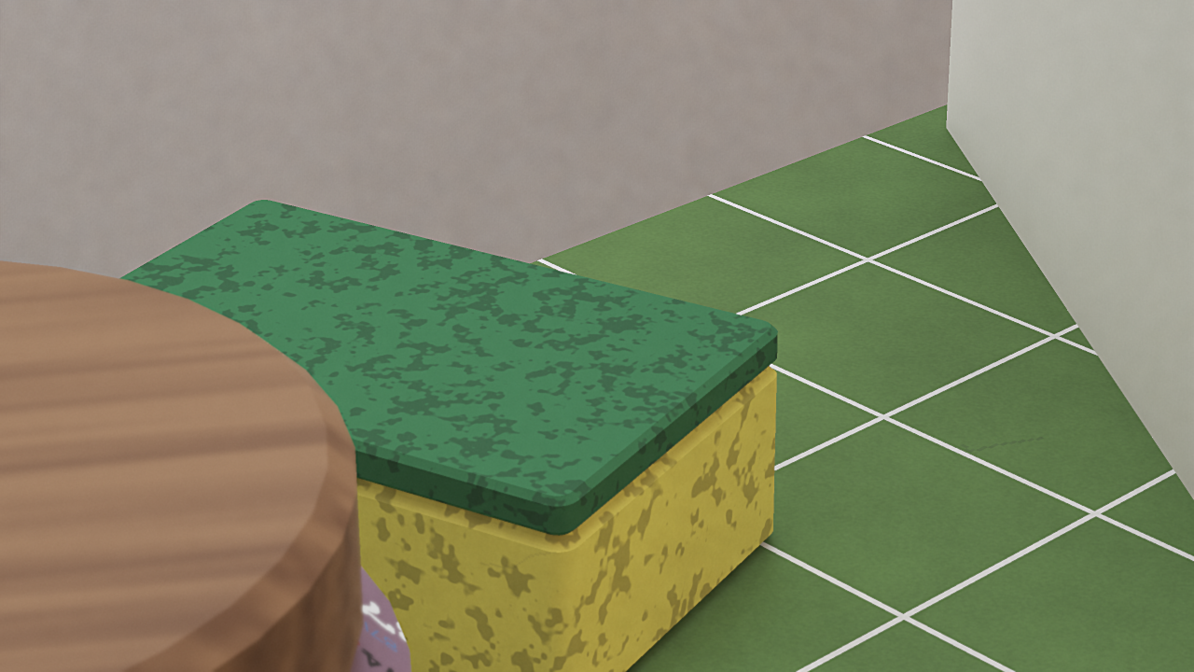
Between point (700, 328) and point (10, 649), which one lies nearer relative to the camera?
point (10, 649)

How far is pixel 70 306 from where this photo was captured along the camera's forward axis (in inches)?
8.91

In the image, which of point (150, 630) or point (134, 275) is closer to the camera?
point (150, 630)

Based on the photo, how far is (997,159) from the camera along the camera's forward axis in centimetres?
55.0

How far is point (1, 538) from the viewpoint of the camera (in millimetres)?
193

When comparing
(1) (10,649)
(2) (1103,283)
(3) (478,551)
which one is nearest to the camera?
(1) (10,649)

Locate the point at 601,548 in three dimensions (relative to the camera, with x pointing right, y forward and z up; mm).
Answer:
(1, 385, -29)

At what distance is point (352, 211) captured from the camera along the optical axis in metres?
0.83

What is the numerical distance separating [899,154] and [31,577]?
402 millimetres

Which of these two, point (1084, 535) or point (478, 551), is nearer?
point (478, 551)

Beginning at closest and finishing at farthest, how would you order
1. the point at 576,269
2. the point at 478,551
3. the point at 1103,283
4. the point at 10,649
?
the point at 10,649, the point at 478,551, the point at 1103,283, the point at 576,269

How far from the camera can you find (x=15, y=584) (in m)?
0.19

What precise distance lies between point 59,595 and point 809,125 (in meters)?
0.79

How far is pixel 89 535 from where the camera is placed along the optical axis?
194 millimetres

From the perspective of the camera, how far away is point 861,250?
20.99 inches

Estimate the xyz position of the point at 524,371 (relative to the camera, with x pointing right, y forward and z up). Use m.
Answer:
(-0.010, 0.408, -0.005)

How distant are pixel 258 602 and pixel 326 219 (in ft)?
0.90

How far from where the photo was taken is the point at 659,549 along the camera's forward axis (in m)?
0.40

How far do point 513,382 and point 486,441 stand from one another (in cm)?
1.8

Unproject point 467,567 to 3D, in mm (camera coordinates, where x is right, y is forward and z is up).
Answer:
(-18, 386, -32)

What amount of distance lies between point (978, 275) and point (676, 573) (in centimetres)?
13.7

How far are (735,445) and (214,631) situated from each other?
23.6cm

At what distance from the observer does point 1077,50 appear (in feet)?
1.62
